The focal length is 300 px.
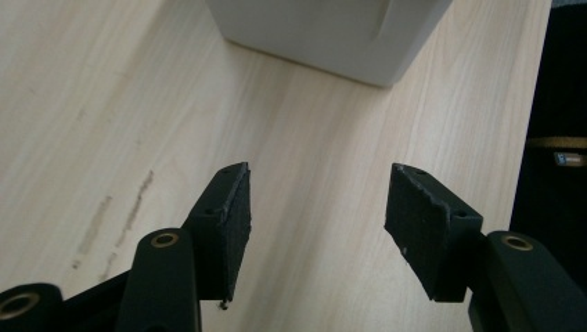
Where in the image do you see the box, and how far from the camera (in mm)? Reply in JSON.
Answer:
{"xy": [332, 35], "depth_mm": 195}

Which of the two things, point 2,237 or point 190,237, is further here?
point 2,237

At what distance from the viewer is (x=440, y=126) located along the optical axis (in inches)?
9.15

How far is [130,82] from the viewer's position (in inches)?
9.97

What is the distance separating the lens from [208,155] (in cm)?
23.3

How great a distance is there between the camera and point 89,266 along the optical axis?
21.7cm

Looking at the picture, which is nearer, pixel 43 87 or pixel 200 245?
pixel 200 245

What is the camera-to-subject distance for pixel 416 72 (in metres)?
0.244

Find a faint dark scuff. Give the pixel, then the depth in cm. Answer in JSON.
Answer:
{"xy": [93, 230], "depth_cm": 22.3}

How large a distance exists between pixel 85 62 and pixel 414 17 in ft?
0.877

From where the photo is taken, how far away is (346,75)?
0.773 feet

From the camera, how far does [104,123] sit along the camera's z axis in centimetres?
24.4

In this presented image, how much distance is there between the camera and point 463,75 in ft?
0.796

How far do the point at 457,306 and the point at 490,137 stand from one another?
127mm

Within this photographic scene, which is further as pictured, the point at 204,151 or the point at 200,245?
the point at 204,151

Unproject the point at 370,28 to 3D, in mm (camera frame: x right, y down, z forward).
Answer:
(45, -81, 176)

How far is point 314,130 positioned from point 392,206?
0.462 ft

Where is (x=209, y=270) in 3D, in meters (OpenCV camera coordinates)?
(-0.020, 0.025, 0.073)

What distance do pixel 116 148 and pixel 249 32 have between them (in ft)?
0.456
